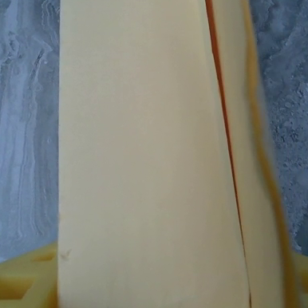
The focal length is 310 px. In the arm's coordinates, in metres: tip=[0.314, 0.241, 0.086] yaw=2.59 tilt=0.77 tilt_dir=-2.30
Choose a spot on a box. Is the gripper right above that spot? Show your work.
Box: pixel (148, 144)
Where the gripper would land: (153, 253)
Error right in the picture ≈ -0.006 m
Error up in the picture ≈ 0.025 m
Picture right, in the arm's axes = (cos(yaw), sin(yaw)) = (cos(2.59), sin(2.59)) = (-0.852, 0.524)
Picture up, in the arm's axes = (-sin(yaw), cos(yaw)) = (-0.524, -0.852)
Move = error right × picture right + error up × picture up = -0.006 × (-0.852, 0.524) + 0.025 × (-0.524, -0.852) = (-0.008, -0.024) m
Goal = tip + move = (0.314, 0.241) + (-0.008, -0.024) = (0.306, 0.217) m
Distance to move = √((-0.008)² + (-0.024)²) = 0.025 m
Lined up (within 0.02 m)? 0.025 ≥ 0.02, so no
